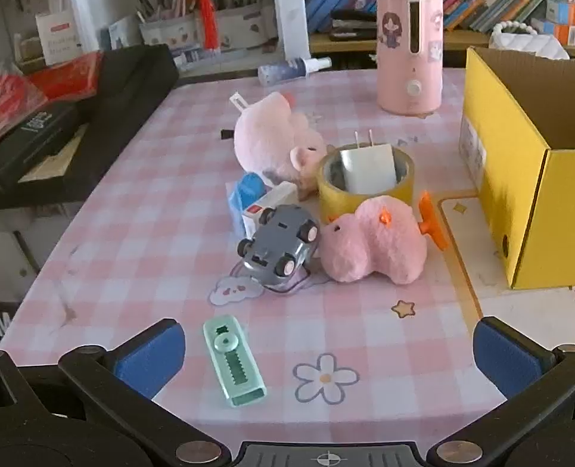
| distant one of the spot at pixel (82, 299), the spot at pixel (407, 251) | the spot at pixel (82, 299) |
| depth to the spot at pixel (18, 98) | 62.9 centimetres |
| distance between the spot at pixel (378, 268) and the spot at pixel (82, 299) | 24.1 centimetres |
